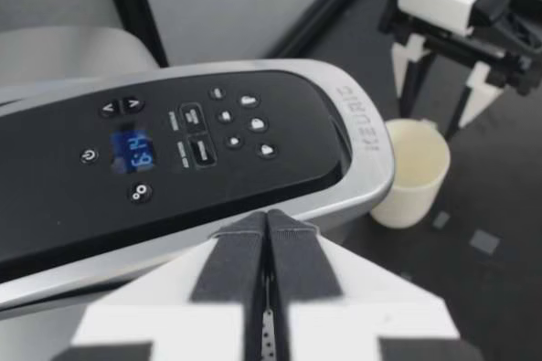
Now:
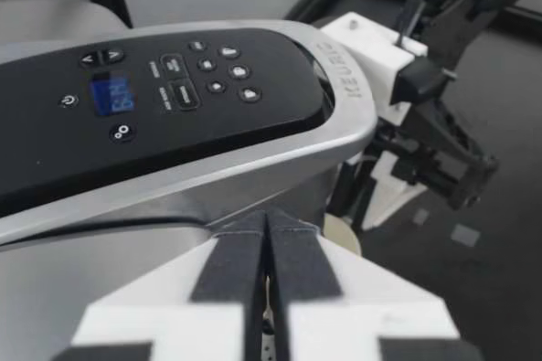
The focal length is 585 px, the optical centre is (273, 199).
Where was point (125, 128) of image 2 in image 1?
[143, 188]
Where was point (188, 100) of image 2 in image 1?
[206, 157]
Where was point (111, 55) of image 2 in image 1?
[132, 104]
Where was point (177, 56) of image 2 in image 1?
[197, 105]
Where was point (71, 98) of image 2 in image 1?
[92, 153]
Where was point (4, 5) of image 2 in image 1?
[28, 33]
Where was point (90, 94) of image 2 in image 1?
[111, 148]
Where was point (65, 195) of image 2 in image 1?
[85, 255]
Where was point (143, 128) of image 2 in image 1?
[160, 188]
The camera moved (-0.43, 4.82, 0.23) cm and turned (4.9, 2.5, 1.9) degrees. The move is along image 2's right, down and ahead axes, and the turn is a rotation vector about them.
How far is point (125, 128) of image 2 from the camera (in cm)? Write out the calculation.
Same point in image 1: (143, 188)
Lens distortion: small
With the camera's turn undone = (143, 188) rotated by (-4.9, -2.5, -1.9) degrees = (116, 243)
Parallax in y = 243 − 128 = 115 px
Pixels from centre = 243 − 199 = 44 px
Depth = (focal length × move down − pixels from centre × move ahead) / parallax = (585 × 4.82 − 44 × 0.23) / 115 = (2819.7 − 10.12) / 115 = 2809.58 / 115 = 24.4 cm
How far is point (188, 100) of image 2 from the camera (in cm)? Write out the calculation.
Same point in image 1: (206, 157)
Lens distortion: small
With the camera's turn undone = (206, 157) rotated by (-4.9, -2.5, -1.9) degrees = (180, 210)
Parallax in y = 210 − 100 = 110 px
Pixels from centre = 210 − 199 = 11 px
Depth = (focal length × move down − pixels from centre × move ahead) / parallax = (585 × 4.82 − 11 × 0.23) / 110 = (2819.7 − 2.53) / 110 = 2817.17 / 110 = 25.6 cm
